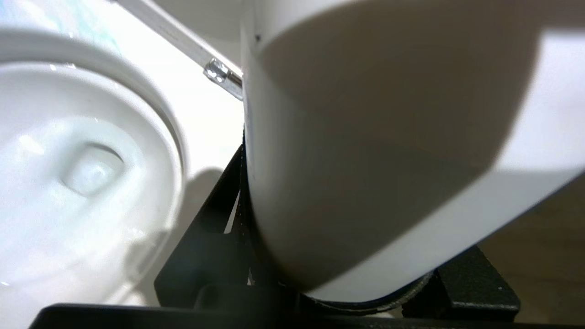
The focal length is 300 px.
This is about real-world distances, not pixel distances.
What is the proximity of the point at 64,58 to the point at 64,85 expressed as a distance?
0.051m

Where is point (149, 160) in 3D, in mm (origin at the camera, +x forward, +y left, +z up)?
(429, 208, 5)

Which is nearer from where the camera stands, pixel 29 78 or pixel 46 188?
pixel 29 78

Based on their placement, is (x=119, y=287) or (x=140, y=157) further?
(x=140, y=157)

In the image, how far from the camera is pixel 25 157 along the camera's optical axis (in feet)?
1.281

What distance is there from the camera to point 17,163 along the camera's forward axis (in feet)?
1.261

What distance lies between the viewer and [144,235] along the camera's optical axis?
0.387m

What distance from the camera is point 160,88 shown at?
13.12 inches

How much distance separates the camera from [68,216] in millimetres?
420

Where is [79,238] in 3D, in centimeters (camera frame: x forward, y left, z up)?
(40.6, 29.6, -10.5)

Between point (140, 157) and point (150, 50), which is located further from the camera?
point (140, 157)

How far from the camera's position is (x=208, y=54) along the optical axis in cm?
32.6

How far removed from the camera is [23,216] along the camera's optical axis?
0.388 meters

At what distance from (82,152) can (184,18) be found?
28.5 centimetres

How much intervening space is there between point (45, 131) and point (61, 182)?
8.0 cm

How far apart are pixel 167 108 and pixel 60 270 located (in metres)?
0.258

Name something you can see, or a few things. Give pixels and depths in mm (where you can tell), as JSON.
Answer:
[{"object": "bowl", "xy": [69, 182], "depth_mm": 437}, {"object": "bottle", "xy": [365, 160]}]

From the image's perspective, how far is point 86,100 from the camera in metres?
0.382
